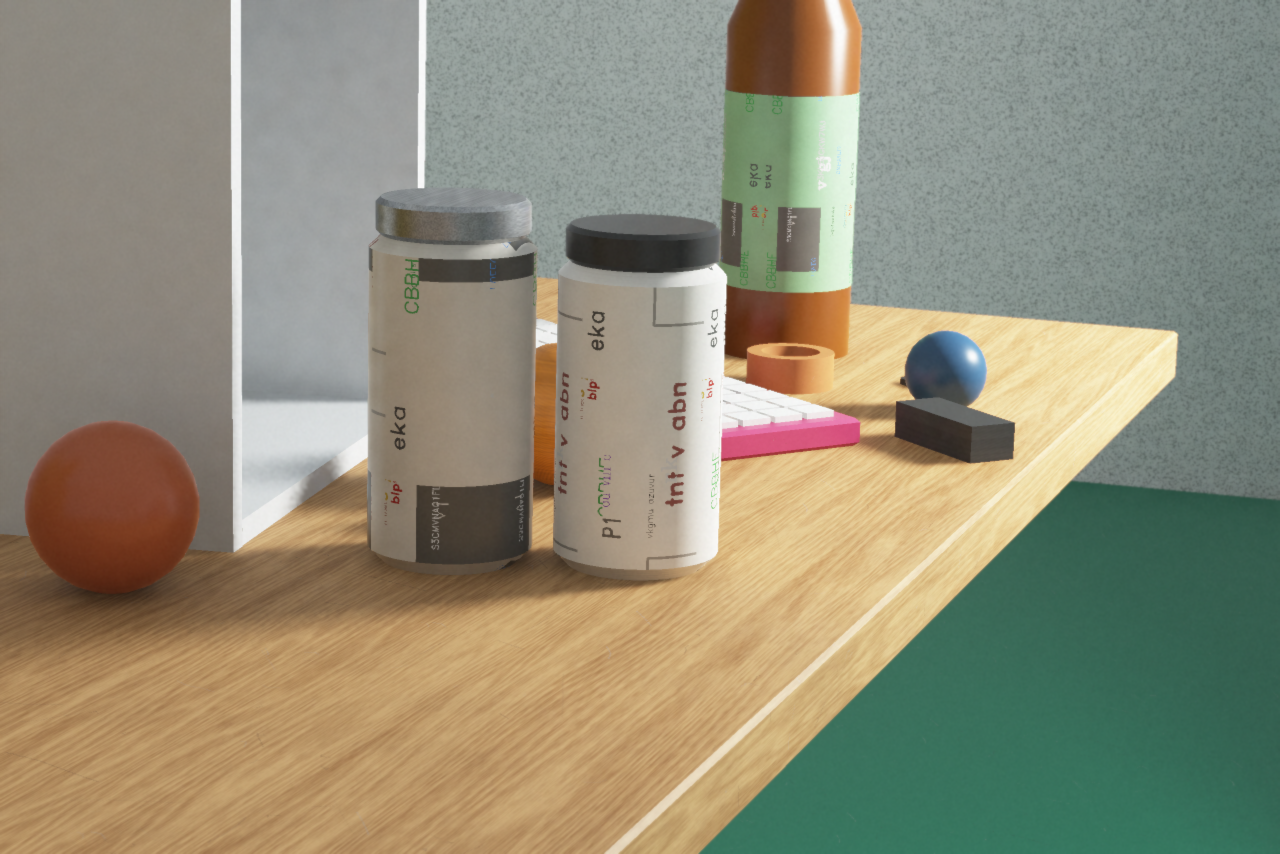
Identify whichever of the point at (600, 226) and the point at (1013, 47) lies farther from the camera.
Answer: point at (1013, 47)
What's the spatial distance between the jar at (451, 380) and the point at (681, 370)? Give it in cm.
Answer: 9.1
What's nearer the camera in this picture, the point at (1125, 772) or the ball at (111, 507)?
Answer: ball at (111, 507)
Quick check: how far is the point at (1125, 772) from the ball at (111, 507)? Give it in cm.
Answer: 224.0
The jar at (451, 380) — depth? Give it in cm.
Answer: 111.7
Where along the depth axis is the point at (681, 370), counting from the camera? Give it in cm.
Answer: 112.0
